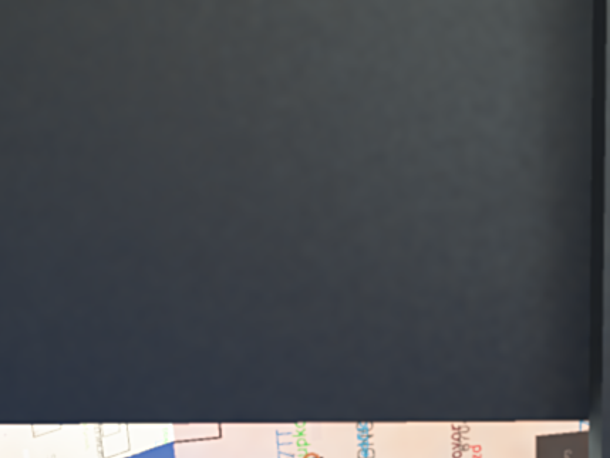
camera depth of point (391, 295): 12.7 inches.
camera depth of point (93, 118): 12.3 inches.
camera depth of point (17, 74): 12.2 inches.
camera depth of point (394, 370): 13.0 inches.
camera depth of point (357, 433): 18.1 inches.
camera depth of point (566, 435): 18.4 inches.
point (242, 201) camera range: 12.5 inches.
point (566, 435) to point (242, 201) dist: 7.6 inches.
